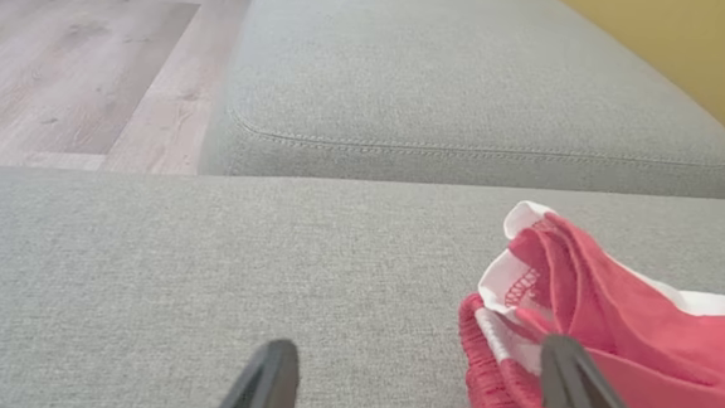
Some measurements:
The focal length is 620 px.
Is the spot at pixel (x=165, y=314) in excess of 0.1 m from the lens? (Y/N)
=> Y
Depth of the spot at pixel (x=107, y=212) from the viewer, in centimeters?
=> 34.9 cm
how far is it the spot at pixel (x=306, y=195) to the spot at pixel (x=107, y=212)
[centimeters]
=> 11.1 cm
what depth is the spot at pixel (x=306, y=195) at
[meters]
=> 0.388 m
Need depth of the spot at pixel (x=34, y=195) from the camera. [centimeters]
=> 36.8 cm
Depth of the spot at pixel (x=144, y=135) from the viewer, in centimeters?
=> 134.1 cm
